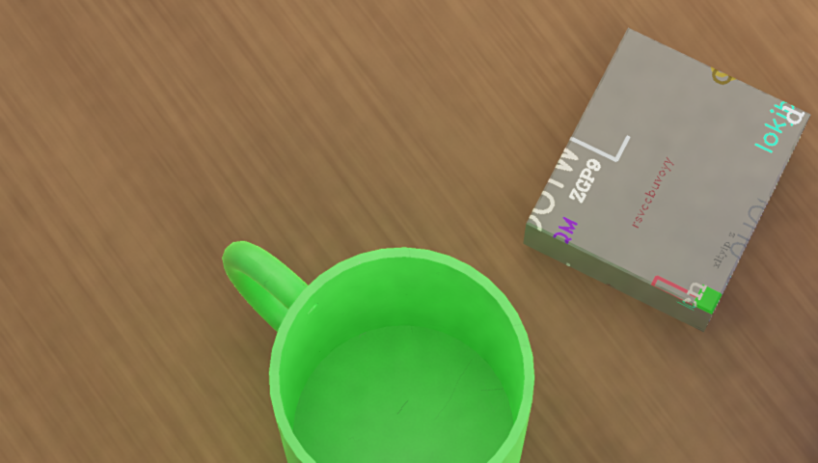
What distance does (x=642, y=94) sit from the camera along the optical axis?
883 mm

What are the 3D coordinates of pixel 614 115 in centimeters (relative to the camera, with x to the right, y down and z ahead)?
(7.2, -4.0, 88.1)

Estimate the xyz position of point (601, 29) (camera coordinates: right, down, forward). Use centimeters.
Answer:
(7.0, -7.3, 91.8)

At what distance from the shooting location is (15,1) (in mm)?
922

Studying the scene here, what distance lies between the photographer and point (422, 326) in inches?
34.77

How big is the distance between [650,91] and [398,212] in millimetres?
99

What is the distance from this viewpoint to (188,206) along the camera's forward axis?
90.1 centimetres

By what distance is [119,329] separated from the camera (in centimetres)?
88.8

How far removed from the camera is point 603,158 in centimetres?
87.7

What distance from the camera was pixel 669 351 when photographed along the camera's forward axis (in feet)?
2.905

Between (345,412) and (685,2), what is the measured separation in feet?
0.642

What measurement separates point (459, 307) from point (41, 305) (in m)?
0.155

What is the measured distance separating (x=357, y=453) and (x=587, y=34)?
0.176 meters

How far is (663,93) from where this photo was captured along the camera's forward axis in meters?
0.883

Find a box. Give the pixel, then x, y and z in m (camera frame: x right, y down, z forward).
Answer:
(665,178), at (0.088, -0.018, 0.874)
